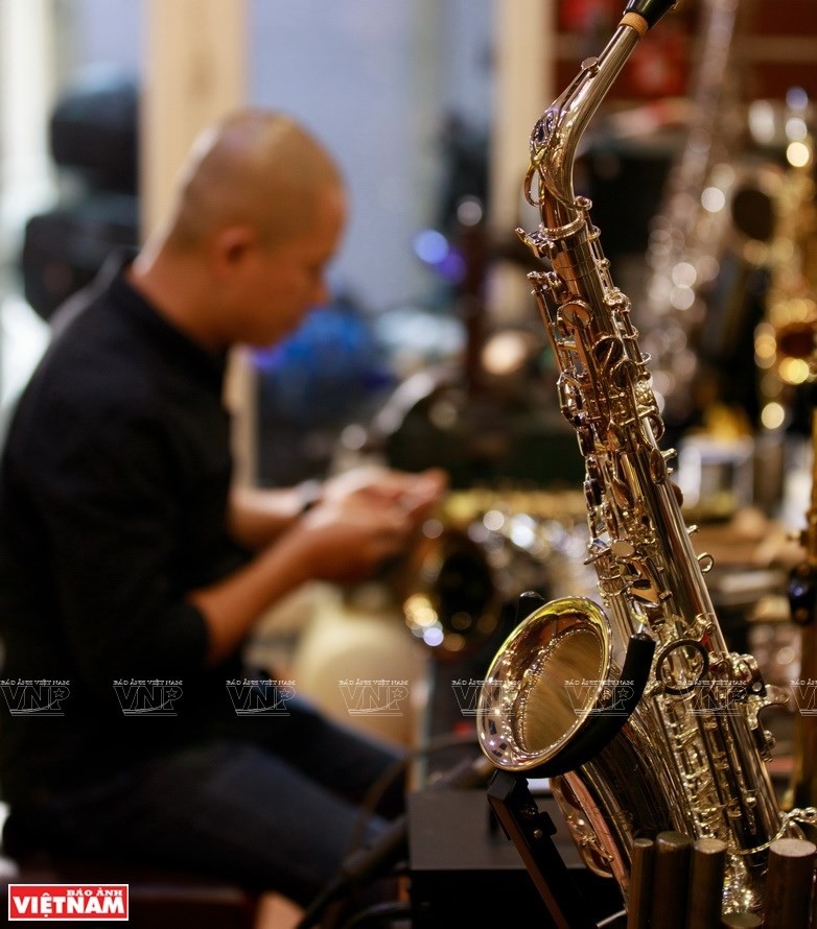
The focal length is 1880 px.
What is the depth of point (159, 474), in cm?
172.6
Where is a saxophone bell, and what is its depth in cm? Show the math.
Position in the image: (559, 689)
Edges: (494, 764), (609, 624)
Size in pixels = √((609 − 494)² + (764 − 624)²) = 181 px
Physical size ≈ 12.0 cm
Distance from the camera = focal length × physical size / size in pixels = 1880 × 12.0 / 181 = 124.6 cm
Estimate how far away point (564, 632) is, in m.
1.263
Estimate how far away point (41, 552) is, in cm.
173.7
